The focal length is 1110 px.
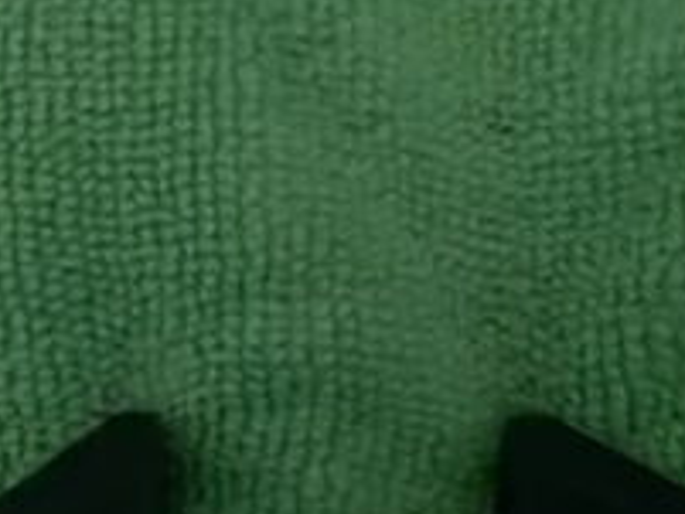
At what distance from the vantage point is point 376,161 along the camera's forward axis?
11.0 cm

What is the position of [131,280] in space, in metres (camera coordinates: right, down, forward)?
(-0.021, 0.002, 0.106)

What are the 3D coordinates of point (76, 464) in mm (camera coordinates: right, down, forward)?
(-22, 17, 89)

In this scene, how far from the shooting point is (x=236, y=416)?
105mm

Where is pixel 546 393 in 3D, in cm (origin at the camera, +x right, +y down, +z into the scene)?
(1.9, 1.3, 10.8)

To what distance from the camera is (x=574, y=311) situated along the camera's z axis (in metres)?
0.11

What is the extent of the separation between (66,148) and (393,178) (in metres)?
0.03

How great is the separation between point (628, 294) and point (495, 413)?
17 mm

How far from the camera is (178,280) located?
106mm

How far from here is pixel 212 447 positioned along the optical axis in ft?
0.34

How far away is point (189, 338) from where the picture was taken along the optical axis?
0.10m

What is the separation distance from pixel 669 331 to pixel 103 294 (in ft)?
0.18

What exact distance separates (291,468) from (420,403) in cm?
1.4

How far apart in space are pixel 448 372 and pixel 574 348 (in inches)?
0.49

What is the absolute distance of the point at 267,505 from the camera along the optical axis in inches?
4.09

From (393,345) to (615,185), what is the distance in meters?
0.03

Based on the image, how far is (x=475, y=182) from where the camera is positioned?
11.0cm

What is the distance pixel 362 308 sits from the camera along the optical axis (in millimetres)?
107
